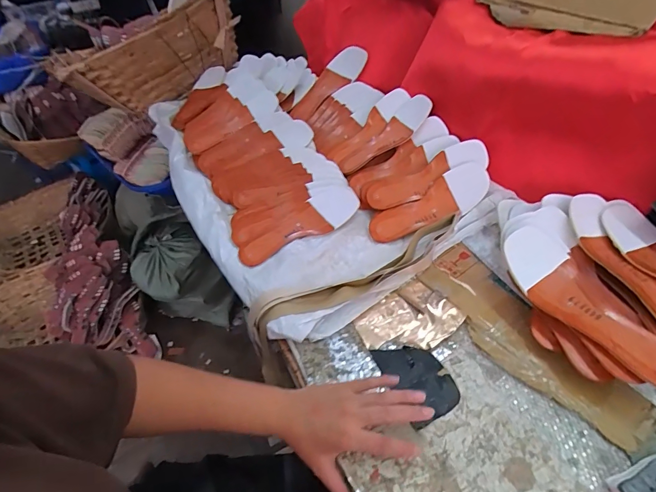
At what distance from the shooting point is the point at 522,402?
0.457 m

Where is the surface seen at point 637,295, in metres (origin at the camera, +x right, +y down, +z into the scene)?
(0.380, 0.060, 0.452)

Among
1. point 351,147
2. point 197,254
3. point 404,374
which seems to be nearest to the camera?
point 404,374

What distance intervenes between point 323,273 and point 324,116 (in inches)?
16.62

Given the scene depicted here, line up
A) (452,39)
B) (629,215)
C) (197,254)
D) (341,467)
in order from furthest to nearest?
1. (197,254)
2. (452,39)
3. (629,215)
4. (341,467)

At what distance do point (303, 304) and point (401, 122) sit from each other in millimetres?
447

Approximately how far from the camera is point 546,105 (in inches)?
22.71

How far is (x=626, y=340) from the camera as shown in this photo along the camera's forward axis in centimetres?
42.9

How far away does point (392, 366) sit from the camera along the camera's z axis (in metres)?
0.501

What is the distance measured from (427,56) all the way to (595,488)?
717 millimetres

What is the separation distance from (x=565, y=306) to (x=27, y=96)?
8.604ft

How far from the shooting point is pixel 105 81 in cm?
94.0

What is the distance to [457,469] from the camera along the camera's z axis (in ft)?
1.358

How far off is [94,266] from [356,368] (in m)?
1.281

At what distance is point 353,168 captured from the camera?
0.756 m

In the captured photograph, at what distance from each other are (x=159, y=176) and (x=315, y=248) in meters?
0.765

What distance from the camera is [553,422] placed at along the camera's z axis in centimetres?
43.9

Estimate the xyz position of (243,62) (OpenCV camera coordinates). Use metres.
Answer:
(-0.248, -0.539, 1.079)

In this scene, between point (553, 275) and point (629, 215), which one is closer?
point (553, 275)

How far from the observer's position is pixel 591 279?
0.492 metres

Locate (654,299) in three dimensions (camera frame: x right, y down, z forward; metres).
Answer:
(0.399, 0.066, 0.450)

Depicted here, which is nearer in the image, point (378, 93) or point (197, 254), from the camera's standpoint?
point (378, 93)

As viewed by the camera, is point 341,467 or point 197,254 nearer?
point 341,467
